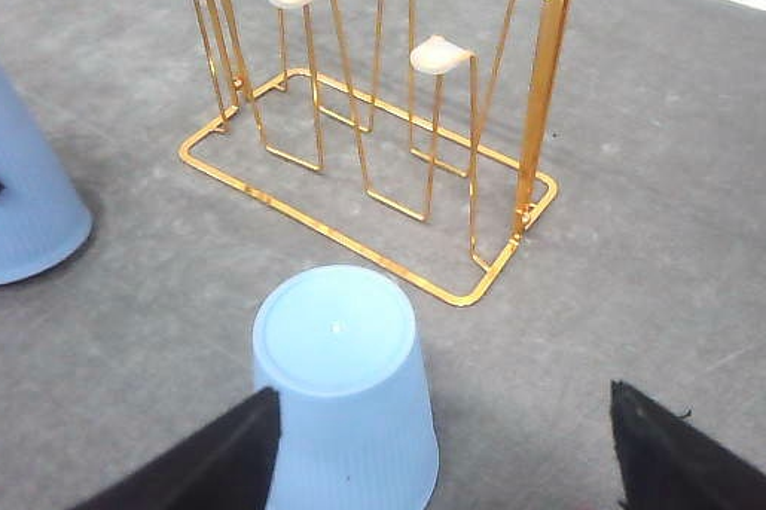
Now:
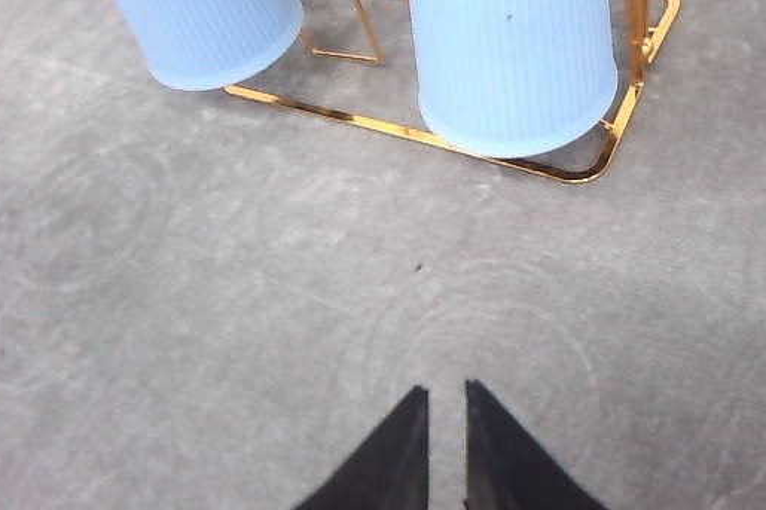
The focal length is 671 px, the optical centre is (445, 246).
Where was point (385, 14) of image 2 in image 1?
[334, 134]
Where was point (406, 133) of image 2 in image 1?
[329, 232]
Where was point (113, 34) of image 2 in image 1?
[85, 81]
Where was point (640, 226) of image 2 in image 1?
[493, 349]
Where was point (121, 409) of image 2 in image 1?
[18, 409]
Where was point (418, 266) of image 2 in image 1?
hidden
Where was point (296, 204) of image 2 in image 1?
[221, 268]
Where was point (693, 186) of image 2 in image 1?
[537, 328]
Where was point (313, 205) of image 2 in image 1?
[235, 272]
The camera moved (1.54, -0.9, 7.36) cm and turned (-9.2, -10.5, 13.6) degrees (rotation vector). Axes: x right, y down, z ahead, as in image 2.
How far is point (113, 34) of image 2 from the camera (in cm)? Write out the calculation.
Same point in image 1: (85, 81)
Lens distortion: small
Without the rotation = (85, 81) rotated by (9.2, 10.5, -13.6) degrees = (180, 55)
Shift in x = 180 − 113 = 67 px
Pixels from centre = 180 − 445 = -265 px
Depth = (focal length × move right − pixels from centre × move ahead) / shift = (671 × 1.54 − (-265) × 7.36) / 67 = (1033.34 − (-1950.4)) / 67 = 2983.74 / 67 = 44.5 cm
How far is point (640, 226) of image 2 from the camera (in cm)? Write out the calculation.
Same point in image 1: (493, 349)
Lens distortion: small
Without the rotation = (493, 349) rotated by (9.2, 10.5, -13.6) degrees = (628, 213)
Shift in y = 213 − 226 = -13 px
Pixels from centre = 213 − 246 = -33 px
Depth = (focal length × move down − pixels from centre × move ahead) / shift = (671 × (-0.9) − (-33) × 7.36) / (-13) = (-603.9 − (-242.88)) / (-13) = -361.02 / (-13) = 27.8 cm
